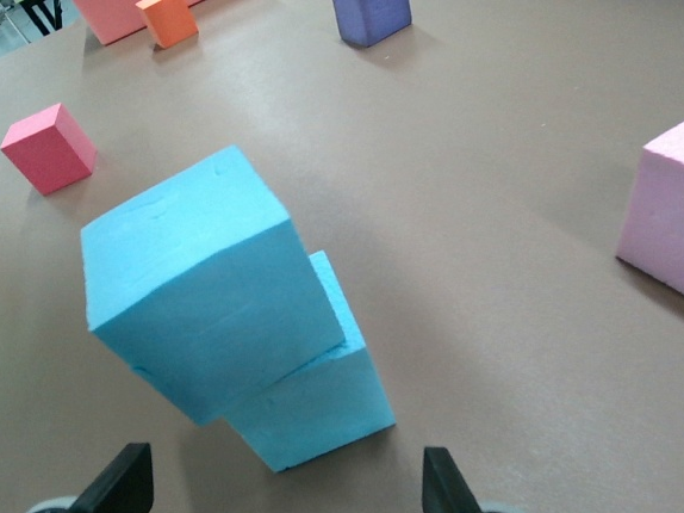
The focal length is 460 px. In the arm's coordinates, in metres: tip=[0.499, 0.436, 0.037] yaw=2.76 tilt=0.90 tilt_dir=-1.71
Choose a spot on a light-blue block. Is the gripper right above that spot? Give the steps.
Light-blue block: at (206, 297)
Going straight down, the gripper lands at: (329, 498)
Error right in the image ≈ -0.002 m
Error up in the image ≈ 0.019 m
Image right, in the arm's axes = (cos(yaw), sin(yaw)) = (cos(2.76), sin(2.76)) = (-0.928, 0.372)
Image up, in the arm's axes = (-sin(yaw), cos(yaw)) = (-0.372, -0.928)
Move = error right × image right + error up × image up = -0.002 × (-0.928, 0.372) + 0.019 × (-0.372, -0.928) = (-0.005, -0.018) m
New position = tip + move = (0.499, 0.436) + (-0.005, -0.018) = (0.494, 0.418) m
Distance to move = √((-0.005)² + (-0.018)²) = 0.019 m
Lined up (within 0.02 m)? 0.019 < 0.02, so yes
